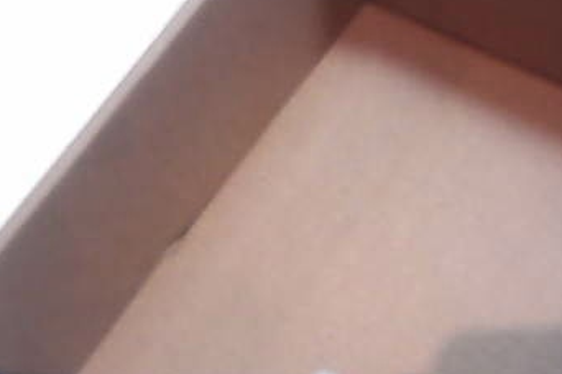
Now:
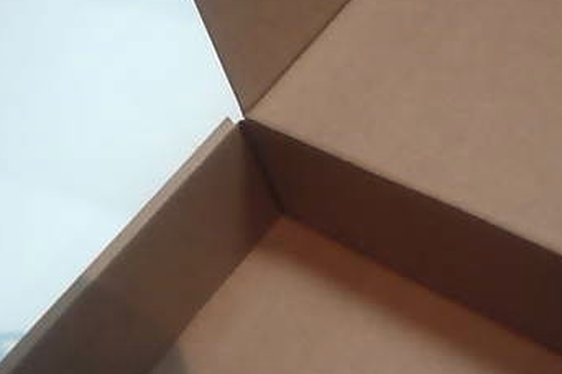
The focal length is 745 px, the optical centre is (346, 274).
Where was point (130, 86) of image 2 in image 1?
out of view
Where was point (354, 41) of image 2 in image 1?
out of view
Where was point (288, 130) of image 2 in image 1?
out of view
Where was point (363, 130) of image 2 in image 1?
out of view
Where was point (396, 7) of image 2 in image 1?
out of view
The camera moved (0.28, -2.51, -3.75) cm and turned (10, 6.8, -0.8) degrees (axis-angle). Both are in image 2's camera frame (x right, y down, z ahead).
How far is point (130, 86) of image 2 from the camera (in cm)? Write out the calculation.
Match in image 1: out of view, so can't triangulate
Estimated depth ~ 39.1 cm
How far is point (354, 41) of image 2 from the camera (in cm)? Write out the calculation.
Match in image 1: out of view, so can't triangulate
Estimated depth ~ 28.9 cm
